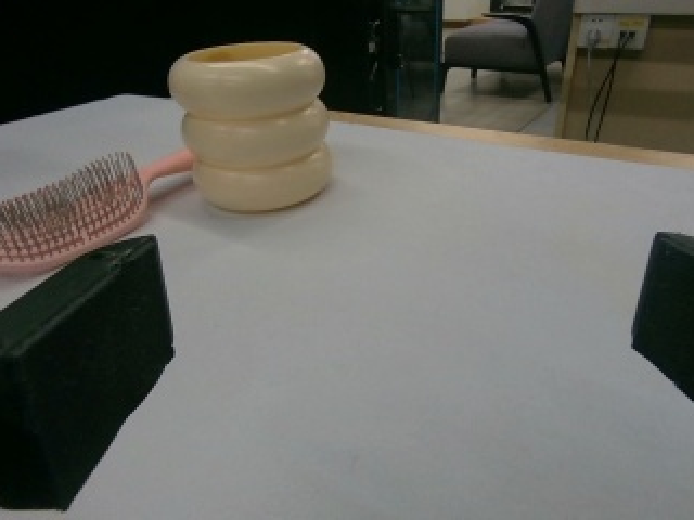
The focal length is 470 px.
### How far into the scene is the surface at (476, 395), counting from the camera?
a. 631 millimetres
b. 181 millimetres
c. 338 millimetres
b

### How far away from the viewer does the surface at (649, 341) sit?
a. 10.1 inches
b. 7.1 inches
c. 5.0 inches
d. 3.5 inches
d

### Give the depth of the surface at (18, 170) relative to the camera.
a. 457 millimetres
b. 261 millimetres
a

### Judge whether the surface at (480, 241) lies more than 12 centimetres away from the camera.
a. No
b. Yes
b

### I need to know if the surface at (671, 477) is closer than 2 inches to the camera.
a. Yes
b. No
b

